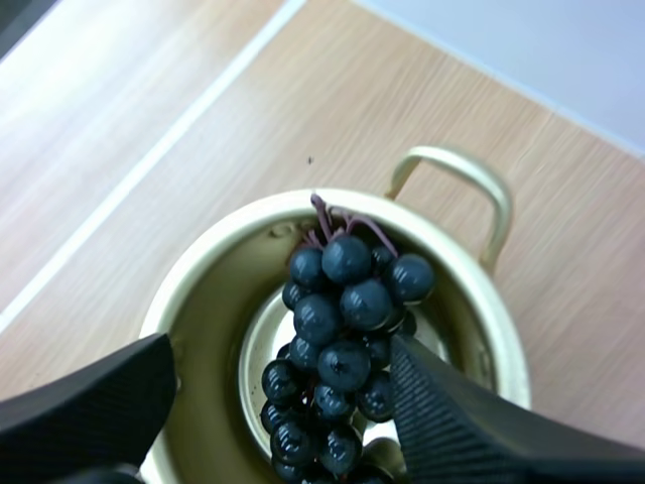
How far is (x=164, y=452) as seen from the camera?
0.169 m

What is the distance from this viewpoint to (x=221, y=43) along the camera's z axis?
1.032ft

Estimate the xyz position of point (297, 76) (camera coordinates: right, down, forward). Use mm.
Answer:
(-20, -126, 289)

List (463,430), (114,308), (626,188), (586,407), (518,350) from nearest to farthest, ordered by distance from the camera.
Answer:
(463,430) → (518,350) → (586,407) → (626,188) → (114,308)

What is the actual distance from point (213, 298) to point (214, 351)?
35 mm

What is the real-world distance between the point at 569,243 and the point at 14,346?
378 mm

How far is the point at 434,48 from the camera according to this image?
0.267 m

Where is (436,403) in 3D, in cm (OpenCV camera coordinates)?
(2.4, 3.4, 8.5)

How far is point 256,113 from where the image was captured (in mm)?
289

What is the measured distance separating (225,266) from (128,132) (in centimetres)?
19.2

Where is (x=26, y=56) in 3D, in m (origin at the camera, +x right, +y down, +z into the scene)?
(-0.283, -0.179, 0.367)

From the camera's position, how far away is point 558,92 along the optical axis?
233 millimetres

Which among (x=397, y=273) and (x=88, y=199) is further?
(x=88, y=199)

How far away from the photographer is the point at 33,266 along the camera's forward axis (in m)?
0.300

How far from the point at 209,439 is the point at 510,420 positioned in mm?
172

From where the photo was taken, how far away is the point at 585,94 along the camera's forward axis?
22.9cm

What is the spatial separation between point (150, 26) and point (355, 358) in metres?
0.343

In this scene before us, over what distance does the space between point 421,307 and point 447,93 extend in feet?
0.471

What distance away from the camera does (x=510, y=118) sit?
242 millimetres

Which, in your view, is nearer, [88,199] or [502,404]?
[502,404]

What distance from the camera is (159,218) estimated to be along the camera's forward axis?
11.19 inches

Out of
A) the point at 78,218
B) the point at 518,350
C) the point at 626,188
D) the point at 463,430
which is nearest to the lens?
the point at 463,430
